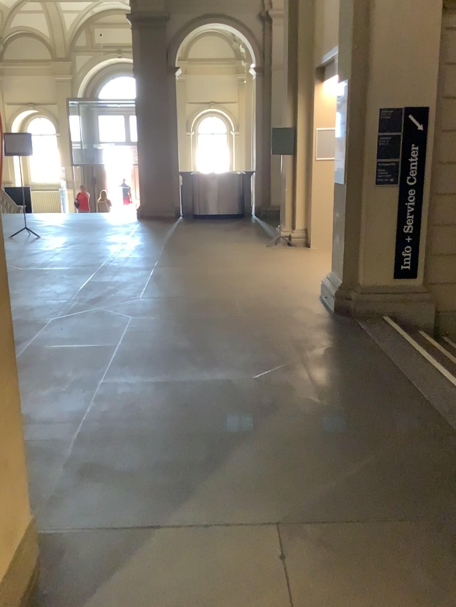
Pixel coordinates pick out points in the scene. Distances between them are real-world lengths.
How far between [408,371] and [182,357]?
1600mm

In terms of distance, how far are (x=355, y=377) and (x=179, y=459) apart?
4.96ft

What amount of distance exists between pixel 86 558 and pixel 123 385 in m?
1.70

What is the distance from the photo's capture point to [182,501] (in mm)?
2662

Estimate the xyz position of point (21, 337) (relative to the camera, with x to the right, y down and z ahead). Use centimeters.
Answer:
(-167, 28, 487)

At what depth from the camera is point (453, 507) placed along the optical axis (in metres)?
2.61

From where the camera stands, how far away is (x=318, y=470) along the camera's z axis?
290 centimetres

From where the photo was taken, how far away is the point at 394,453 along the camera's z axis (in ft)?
9.99

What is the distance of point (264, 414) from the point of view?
3.50 metres

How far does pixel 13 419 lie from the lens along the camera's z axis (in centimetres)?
201

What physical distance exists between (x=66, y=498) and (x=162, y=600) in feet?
2.58

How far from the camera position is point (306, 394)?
3.77m

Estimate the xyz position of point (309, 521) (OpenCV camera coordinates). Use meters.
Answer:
(0.34, 0.90, 2.52)

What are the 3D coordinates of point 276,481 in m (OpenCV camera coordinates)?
(0.22, 0.83, 2.80)

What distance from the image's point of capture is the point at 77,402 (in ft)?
12.1

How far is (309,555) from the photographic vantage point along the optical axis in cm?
231
